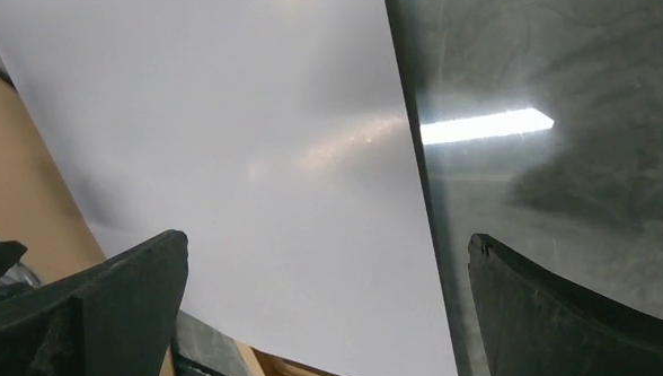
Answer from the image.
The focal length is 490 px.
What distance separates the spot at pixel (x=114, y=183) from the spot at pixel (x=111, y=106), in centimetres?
~6.8 centimetres

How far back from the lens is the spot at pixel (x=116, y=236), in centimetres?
Its depth is about 37.3 centimetres.

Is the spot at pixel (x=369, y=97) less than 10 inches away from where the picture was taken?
yep

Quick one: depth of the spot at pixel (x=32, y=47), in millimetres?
Roughly 301 millimetres.

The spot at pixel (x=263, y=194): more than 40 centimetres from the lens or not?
nope

